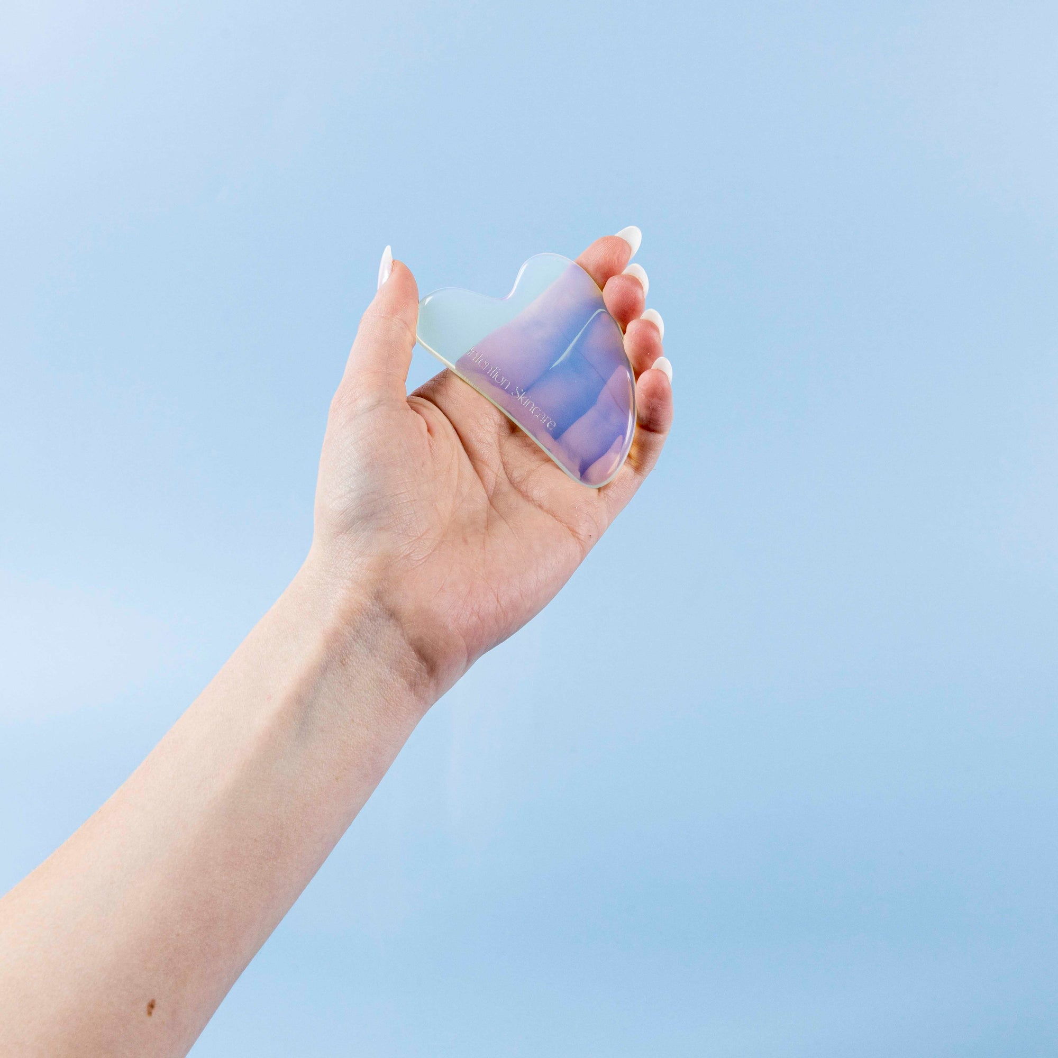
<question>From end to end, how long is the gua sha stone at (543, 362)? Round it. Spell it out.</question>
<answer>Seven centimetres</answer>
